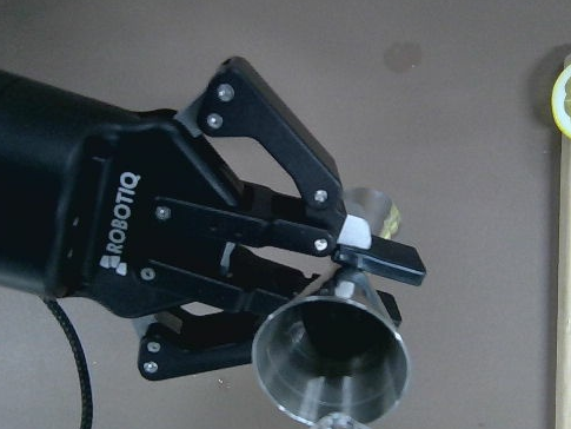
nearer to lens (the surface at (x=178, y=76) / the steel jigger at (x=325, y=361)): The steel jigger at (x=325, y=361)
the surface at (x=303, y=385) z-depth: 16.9 cm
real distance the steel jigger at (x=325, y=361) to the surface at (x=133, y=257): 7.2 cm
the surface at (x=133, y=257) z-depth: 17.9 cm
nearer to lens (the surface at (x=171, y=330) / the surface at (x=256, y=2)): The surface at (x=171, y=330)
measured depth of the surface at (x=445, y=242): 40.2 cm
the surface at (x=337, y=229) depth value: 18.0 cm
